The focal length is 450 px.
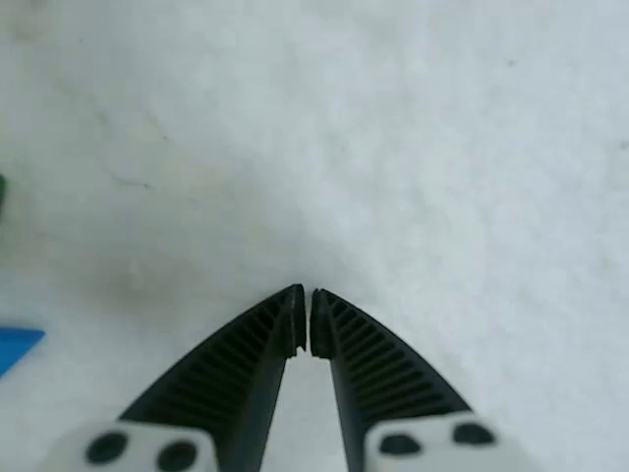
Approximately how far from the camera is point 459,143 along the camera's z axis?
0.11 meters

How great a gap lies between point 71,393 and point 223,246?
71 mm

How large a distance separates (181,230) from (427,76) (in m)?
0.07

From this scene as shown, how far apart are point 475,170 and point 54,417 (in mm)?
146

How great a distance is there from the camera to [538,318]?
12.4 cm

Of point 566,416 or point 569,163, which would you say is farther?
point 566,416

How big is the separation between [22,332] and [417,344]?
0.12 meters

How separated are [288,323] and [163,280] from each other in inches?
1.53

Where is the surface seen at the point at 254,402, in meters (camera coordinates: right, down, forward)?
(-0.011, 0.034, 0.089)

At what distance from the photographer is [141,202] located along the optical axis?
11.7 centimetres

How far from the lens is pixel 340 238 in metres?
0.12

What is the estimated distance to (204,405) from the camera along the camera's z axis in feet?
0.28

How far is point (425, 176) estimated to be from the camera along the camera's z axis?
0.11 meters

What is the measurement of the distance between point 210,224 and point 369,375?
55 millimetres

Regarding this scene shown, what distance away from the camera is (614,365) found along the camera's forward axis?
5.06 inches

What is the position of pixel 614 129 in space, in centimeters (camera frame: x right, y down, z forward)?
(7.1, -2.3, 10.4)

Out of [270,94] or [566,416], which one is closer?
[270,94]

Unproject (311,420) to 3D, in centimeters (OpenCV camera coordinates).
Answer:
(0.1, 6.0, 14.1)

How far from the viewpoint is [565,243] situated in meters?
0.12

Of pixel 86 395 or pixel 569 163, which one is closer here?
pixel 569 163

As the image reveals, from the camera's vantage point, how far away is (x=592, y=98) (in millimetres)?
102
